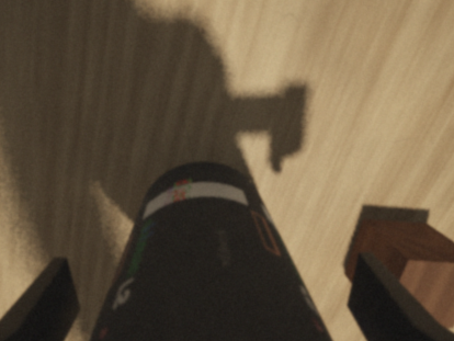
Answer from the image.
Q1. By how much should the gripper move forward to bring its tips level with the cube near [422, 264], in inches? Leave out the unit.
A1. 1.4

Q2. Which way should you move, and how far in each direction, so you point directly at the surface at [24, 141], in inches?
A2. left: 3.5, up: 1.0

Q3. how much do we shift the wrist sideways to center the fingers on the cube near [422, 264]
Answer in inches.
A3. right: 3.7

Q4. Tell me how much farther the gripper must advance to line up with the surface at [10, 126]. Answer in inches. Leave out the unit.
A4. 2.7

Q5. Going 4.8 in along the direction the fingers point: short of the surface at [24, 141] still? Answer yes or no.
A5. no

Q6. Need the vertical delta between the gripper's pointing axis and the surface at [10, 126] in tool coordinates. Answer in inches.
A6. up: 1.3

